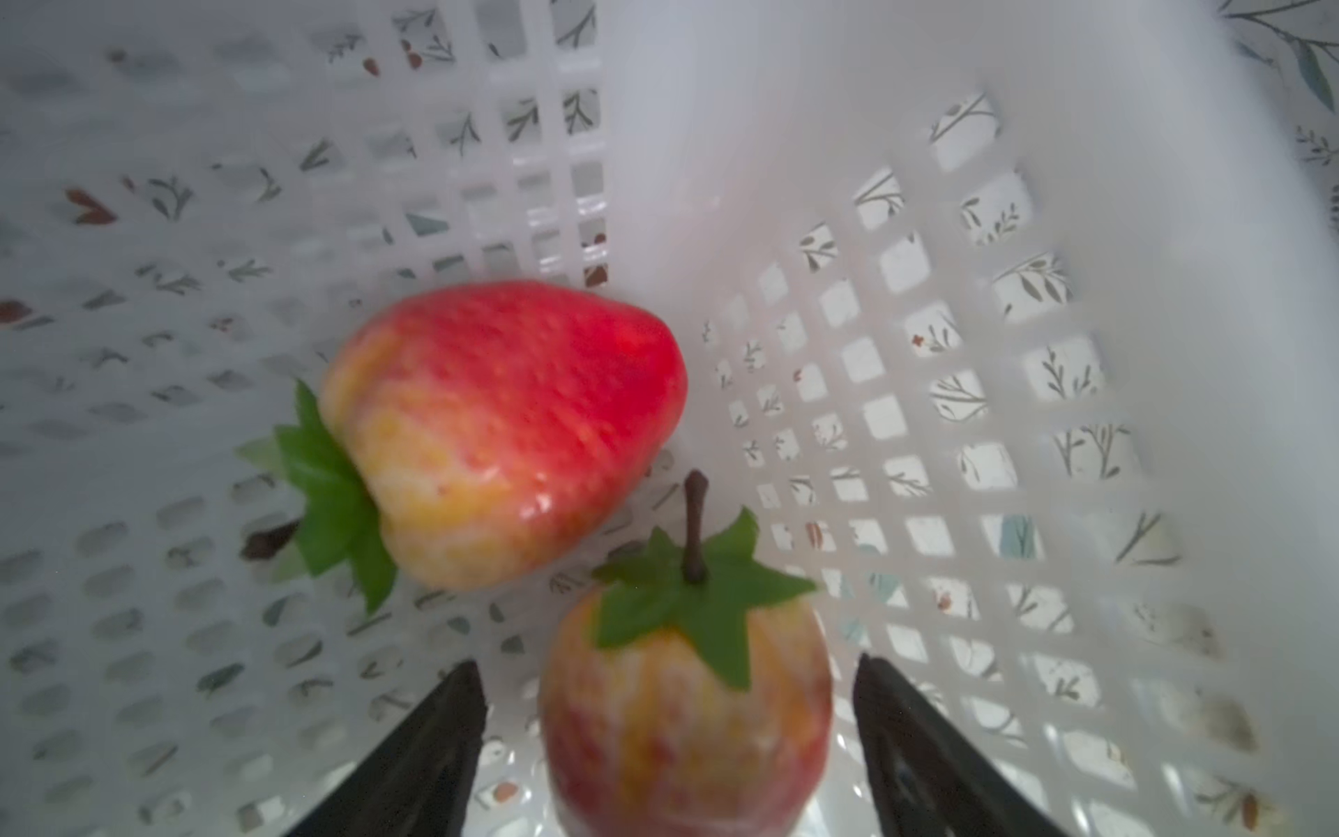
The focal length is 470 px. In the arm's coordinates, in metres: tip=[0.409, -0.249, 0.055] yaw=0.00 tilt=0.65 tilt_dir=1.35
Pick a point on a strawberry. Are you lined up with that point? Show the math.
Strawberry: pixel (685, 723)
Going straight down, the gripper lands at: (666, 690)
Error right in the image ≈ 0.000 m
Error up in the image ≈ 0.003 m
Image right, in the arm's axes = (cos(yaw), sin(yaw)) = (cos(0.00), sin(0.00)) = (1.000, 0.000)
Image up, in the arm's axes = (-sin(yaw), cos(yaw)) = (0.000, 1.000)
Move = error right × image right + error up × image up = 0.000 × (1.000, 0.000) + 0.003 × (0.000, 1.000) = (0.000, 0.003) m
New position = tip + move = (0.409, -0.249) + (0.000, 0.003) = (0.409, -0.246) m
Distance to move = √(0.000² + 0.003²) = 0.003 m
Lined up (within 0.02 m)? 0.003 < 0.02, so yes
